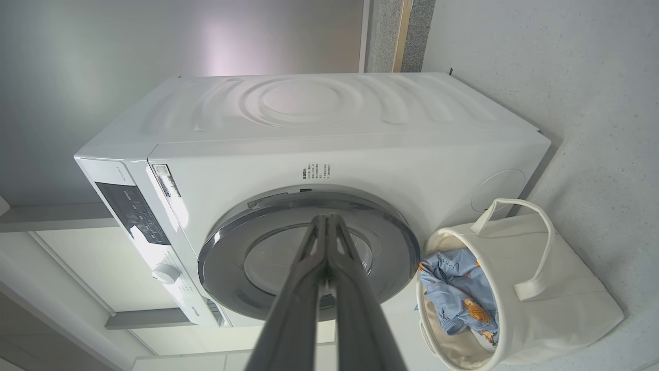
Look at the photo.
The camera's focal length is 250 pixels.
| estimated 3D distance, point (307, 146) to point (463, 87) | 509 mm |
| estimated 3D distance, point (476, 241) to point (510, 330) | 136 mm |
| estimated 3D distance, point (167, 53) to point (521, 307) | 1475 mm |
